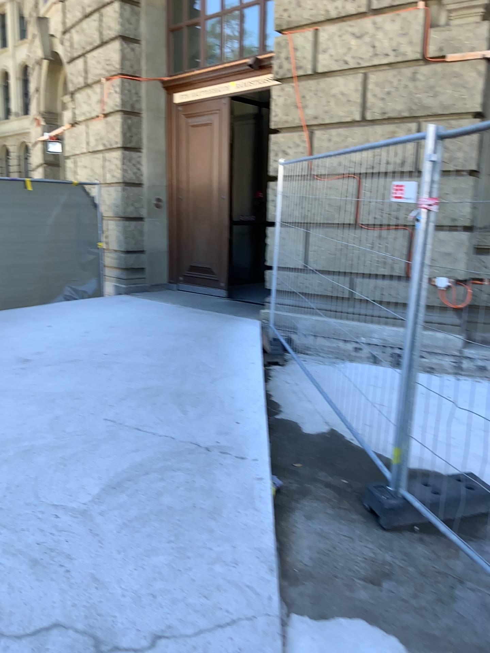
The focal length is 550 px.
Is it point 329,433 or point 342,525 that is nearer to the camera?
point 342,525

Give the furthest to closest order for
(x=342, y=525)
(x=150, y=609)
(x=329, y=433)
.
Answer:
(x=329, y=433) > (x=342, y=525) > (x=150, y=609)

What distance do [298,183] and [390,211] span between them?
191 cm

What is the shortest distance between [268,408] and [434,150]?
259 cm

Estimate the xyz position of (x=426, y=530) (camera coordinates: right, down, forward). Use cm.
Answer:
(92, 106, 280)

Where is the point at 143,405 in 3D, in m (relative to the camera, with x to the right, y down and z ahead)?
(-0.76, 0.60, 4.02)

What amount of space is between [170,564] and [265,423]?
186 centimetres

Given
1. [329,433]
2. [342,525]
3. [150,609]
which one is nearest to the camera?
[150,609]

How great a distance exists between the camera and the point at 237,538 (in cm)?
254

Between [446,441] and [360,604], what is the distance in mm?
1798

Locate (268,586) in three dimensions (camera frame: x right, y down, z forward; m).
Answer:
(0.09, 1.08, 2.24)

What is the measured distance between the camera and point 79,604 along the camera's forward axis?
2.10 m

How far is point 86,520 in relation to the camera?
8.58 feet

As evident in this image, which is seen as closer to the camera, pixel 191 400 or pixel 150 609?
pixel 150 609

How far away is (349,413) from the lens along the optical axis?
4.39 meters

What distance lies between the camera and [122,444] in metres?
3.41

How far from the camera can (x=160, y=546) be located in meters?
2.46

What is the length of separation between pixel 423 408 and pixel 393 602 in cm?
227

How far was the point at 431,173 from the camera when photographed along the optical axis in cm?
259

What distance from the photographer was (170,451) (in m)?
3.34

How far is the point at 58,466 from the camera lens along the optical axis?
10.2 feet

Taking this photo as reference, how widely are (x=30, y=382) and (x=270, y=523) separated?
8.51 ft
